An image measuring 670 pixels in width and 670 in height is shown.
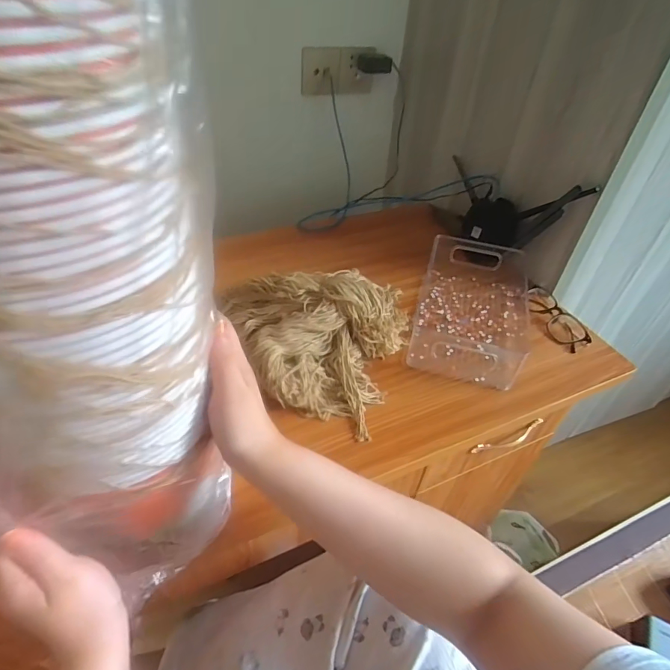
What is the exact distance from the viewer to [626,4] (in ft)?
1.800

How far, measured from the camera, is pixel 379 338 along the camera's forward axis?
23.14 inches

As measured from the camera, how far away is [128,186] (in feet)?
0.664

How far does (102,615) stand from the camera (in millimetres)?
327

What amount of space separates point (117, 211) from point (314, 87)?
871 mm

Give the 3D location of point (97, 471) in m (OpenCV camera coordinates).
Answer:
(-0.166, 0.095, 0.300)

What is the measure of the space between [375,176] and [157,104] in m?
0.975

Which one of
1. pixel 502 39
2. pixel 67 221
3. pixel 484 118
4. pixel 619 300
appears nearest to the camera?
pixel 67 221

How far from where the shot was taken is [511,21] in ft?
2.354

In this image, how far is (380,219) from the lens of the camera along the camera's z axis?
91.9cm

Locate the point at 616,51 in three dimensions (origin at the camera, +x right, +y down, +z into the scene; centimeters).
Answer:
(37.5, -37.8, 57.2)

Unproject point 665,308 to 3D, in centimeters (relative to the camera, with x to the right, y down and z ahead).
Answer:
(82.6, -6.6, 107.2)

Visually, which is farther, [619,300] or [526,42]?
[619,300]

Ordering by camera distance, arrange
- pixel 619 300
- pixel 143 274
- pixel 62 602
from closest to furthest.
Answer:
1. pixel 143 274
2. pixel 62 602
3. pixel 619 300

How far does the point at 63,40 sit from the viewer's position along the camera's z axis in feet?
0.512

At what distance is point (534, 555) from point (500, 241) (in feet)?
2.528

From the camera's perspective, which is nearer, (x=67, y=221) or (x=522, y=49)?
(x=67, y=221)

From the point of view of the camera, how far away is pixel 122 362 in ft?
0.827

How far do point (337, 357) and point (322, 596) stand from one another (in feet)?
0.931

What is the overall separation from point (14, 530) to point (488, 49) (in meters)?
0.947

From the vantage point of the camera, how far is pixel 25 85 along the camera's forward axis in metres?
0.154

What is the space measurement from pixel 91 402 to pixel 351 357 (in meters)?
0.370

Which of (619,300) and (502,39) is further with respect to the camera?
(619,300)
